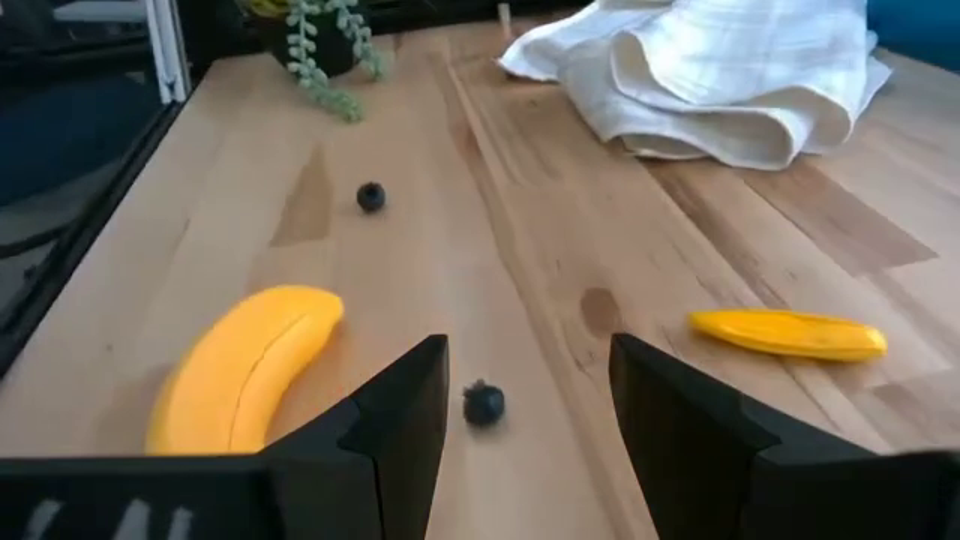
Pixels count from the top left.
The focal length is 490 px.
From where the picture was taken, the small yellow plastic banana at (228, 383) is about 15 cm away.
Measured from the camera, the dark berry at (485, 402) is 16 cm away.
